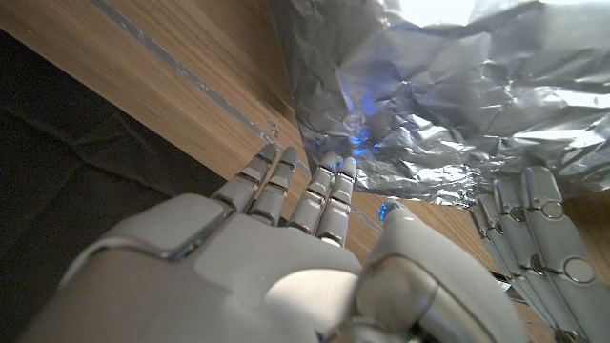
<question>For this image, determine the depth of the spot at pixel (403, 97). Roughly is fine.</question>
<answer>12 cm.</answer>
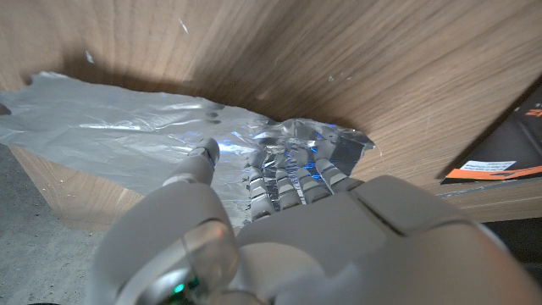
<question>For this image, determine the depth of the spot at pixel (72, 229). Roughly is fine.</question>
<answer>81 cm.</answer>
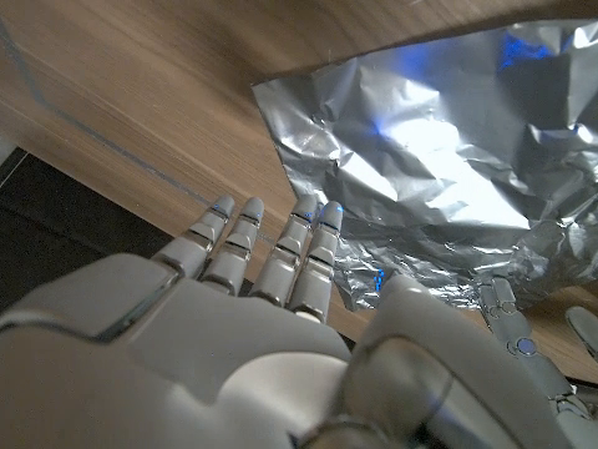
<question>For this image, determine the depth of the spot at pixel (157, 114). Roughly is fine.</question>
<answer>28 cm.</answer>
